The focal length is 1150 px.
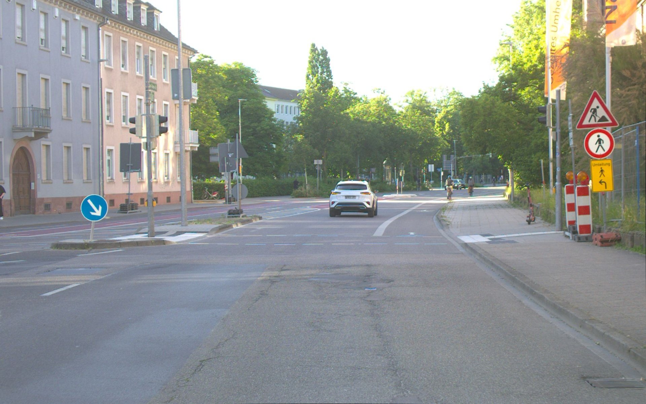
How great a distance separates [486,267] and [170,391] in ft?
39.7

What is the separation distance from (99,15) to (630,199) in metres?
47.9

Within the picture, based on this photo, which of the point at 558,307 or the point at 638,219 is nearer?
the point at 558,307

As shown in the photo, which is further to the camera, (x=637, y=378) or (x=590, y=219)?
(x=590, y=219)

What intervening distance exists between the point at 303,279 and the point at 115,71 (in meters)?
53.0

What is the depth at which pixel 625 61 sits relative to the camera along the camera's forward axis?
2708cm

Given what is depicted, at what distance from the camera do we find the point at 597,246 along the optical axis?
22215mm

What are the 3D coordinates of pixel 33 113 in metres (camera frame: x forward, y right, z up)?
(57.05, -14.24, 4.16)

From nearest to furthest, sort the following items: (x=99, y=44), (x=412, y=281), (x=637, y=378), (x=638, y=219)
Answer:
(x=637, y=378) < (x=412, y=281) < (x=638, y=219) < (x=99, y=44)

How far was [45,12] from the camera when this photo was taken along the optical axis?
58361 mm

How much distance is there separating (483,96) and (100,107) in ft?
79.5

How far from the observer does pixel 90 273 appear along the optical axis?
18.6 meters

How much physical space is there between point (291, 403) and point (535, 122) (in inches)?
1871

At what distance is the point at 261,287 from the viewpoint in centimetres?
1644

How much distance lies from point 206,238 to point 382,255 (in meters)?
7.46

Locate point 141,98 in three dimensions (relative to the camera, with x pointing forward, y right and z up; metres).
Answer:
(73.01, -11.33, 6.25)

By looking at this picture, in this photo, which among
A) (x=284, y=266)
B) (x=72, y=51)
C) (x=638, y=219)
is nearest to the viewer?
(x=284, y=266)

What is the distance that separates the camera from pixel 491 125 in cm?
5265

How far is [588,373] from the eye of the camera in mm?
9370

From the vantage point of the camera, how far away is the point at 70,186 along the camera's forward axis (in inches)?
2412

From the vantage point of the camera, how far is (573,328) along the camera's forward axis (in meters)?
12.2

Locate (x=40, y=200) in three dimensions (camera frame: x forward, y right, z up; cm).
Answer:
(5789, -1409, -15)

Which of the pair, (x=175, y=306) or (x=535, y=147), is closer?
(x=175, y=306)
